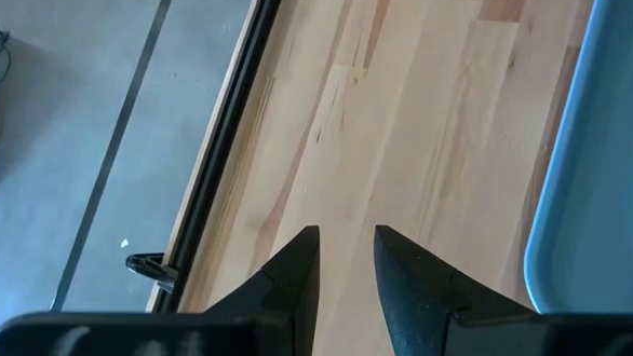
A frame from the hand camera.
**i need the depth for the spot at pixel (461,68)
(Unit: m) Round it. Tell me briefly.**
I'd estimate 0.4 m.

**Work out whether the spot at pixel (202,91) or the spot at pixel (79,77) is the more distant one. Tell me briefly.**
It would be the spot at pixel (79,77).

**Does the gap between the lens and the spot at pixel (129,226) exceed 1 m? Yes or no?**
yes

**Do you think the spot at pixel (447,44) or the spot at pixel (183,167) is closer to the camera? Tell me briefly.**
Closer: the spot at pixel (447,44)

**The spot at pixel (79,77) to the spot at pixel (461,68), how far, in m? Round it. Tell me briefly.**
Approximately 2.2 m.

**Camera-to-spot at pixel (546,295) range, in m? Round it. Tell me briefly.**
That's 0.3 m.

